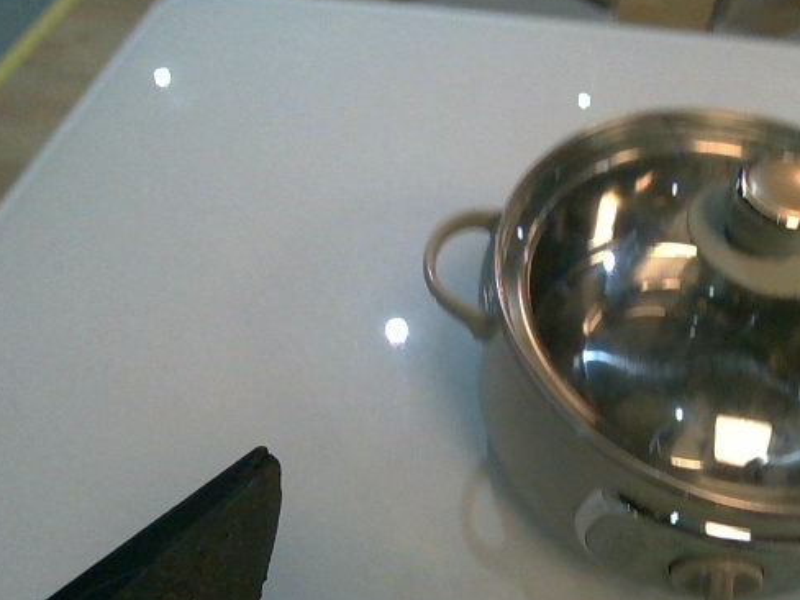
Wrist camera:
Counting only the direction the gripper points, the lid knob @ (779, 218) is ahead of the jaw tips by 177 mm.
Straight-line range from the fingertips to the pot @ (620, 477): 157 mm.
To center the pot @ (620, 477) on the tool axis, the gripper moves 42 mm right and 101 mm down.
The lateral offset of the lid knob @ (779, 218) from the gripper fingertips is 110 mm right.
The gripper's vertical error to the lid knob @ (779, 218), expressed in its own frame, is 21 mm down.
